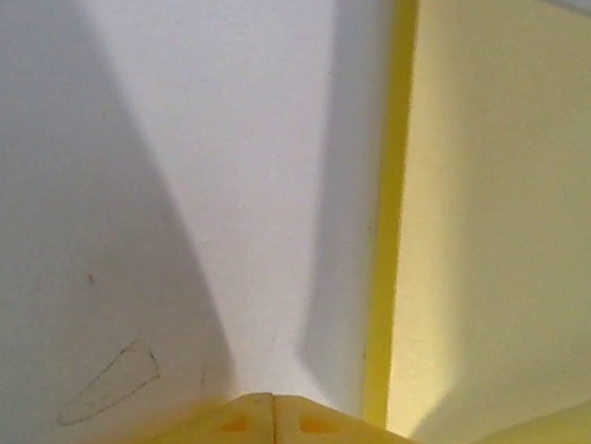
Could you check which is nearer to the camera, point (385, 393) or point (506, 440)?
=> Point (385, 393).
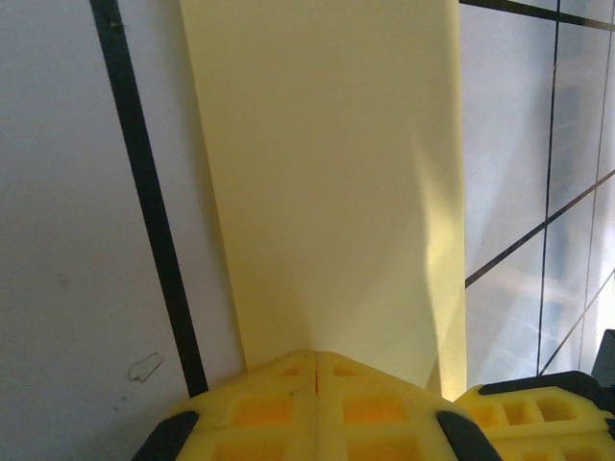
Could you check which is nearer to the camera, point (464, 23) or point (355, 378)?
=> Point (355, 378).
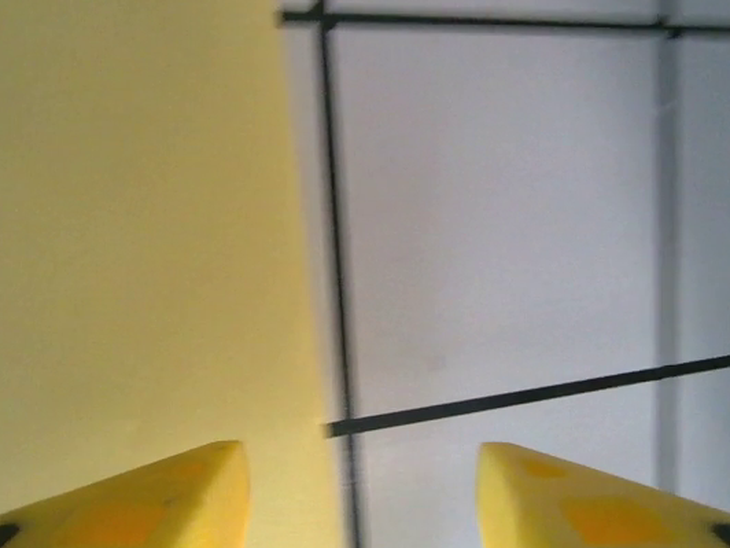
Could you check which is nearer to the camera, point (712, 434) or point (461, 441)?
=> Point (461, 441).
